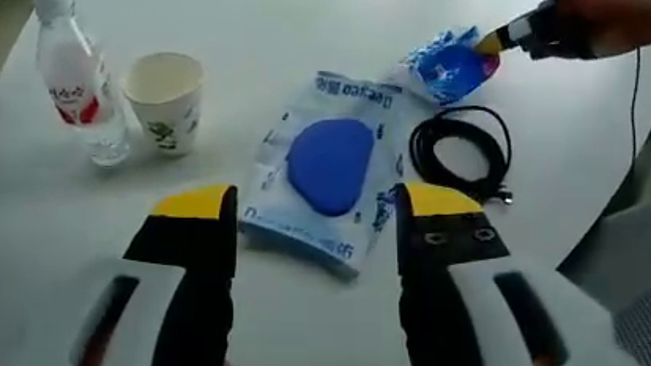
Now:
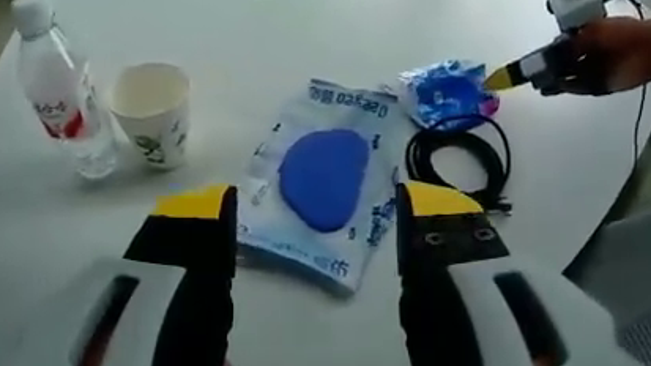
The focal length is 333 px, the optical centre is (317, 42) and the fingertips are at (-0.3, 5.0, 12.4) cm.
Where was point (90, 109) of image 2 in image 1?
[106, 95]
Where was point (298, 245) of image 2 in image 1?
[305, 227]
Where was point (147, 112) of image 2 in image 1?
[162, 98]
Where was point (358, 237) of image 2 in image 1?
[363, 221]
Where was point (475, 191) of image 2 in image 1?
[477, 180]
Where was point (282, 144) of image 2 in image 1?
[290, 132]
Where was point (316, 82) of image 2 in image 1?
[322, 74]
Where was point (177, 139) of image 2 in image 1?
[189, 126]
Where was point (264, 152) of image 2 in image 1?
[272, 139]
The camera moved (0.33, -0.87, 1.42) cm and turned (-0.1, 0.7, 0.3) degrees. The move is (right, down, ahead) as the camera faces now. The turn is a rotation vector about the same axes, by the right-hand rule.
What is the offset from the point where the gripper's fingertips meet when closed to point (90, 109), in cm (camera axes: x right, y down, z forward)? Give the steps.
Same point in image 1: (106, 95)
Lens distortion: too large to triangulate
Depth by eye ≈ 21.1 cm
Right of the camera ≈ -17.6 cm
Down from the camera ≈ 5.2 cm
From the fingertips = (right, down, depth) - fingertips = (-17.6, 5.2, 21.1) - (-0.3, 5.0, 12.4) = (-17.3, 0.2, 8.7) cm
Between the fingers? no
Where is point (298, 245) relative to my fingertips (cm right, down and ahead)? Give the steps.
Same point in image 1: (305, 227)
Lens distortion: too large to triangulate
Depth by eye ≈ 21.6 cm
Right of the camera ≈ -1.4 cm
Down from the camera ≈ 15.1 cm
From the fingertips = (right, down, depth) - fingertips = (-1.4, 15.1, 21.6) - (-0.3, 5.0, 12.4) = (-1.1, 10.1, 9.2) cm
Between the fingers? no
